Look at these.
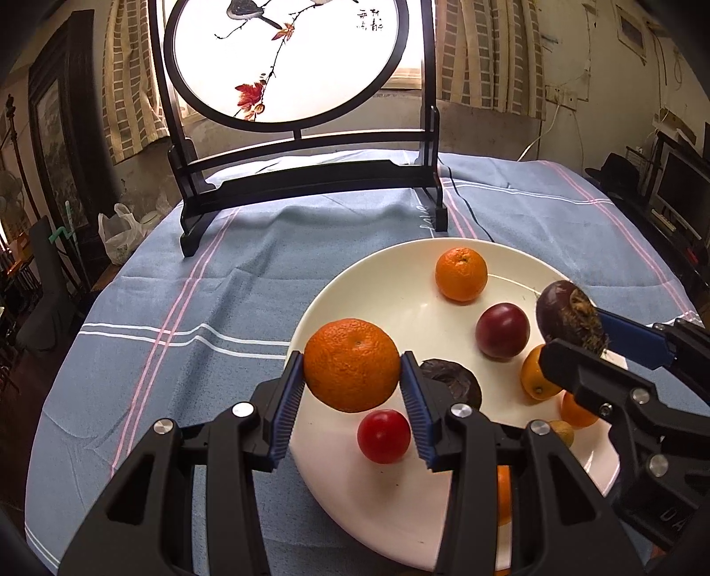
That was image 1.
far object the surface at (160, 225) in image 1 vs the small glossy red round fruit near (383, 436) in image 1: the surface at (160, 225) in image 1
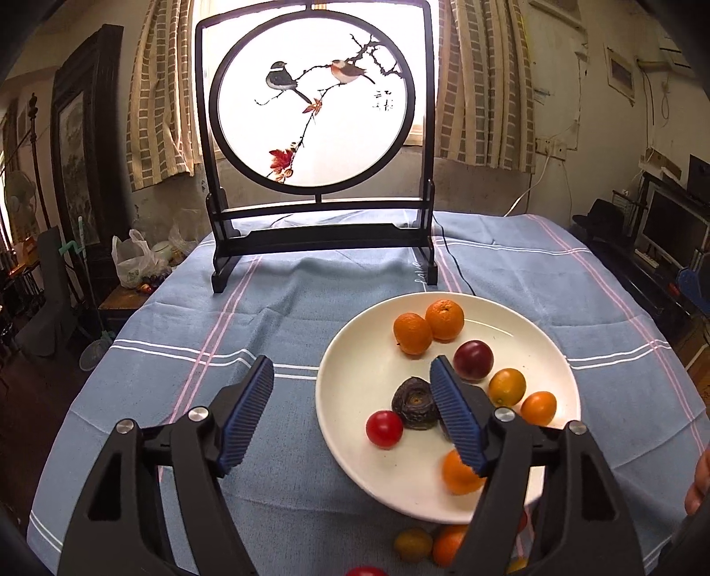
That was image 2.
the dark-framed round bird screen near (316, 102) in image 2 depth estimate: 31.7 cm
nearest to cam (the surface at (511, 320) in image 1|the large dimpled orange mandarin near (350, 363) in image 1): the large dimpled orange mandarin near (350, 363) in image 1
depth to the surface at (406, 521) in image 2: 14.5 cm
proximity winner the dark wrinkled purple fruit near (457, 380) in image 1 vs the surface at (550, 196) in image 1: the dark wrinkled purple fruit near (457, 380) in image 1
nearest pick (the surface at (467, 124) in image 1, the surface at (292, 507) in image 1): the surface at (292, 507) in image 1
